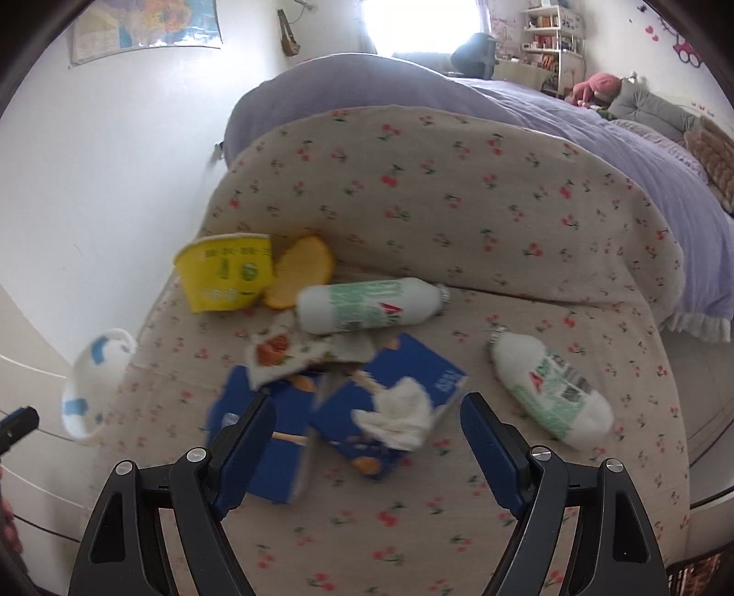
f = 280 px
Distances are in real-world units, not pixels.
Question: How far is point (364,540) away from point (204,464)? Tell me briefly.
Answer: Point (204,464) lies at a distance from point (364,540) of about 0.126m.

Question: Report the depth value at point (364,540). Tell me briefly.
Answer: The z-distance from the camera to point (364,540) is 0.136m.

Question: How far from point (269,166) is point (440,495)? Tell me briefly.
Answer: Point (440,495) and point (269,166) are 0.286m apart.

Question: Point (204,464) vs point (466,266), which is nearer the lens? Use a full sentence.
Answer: Comparing point (204,464) with point (466,266), the nearer to the camera is point (204,464).

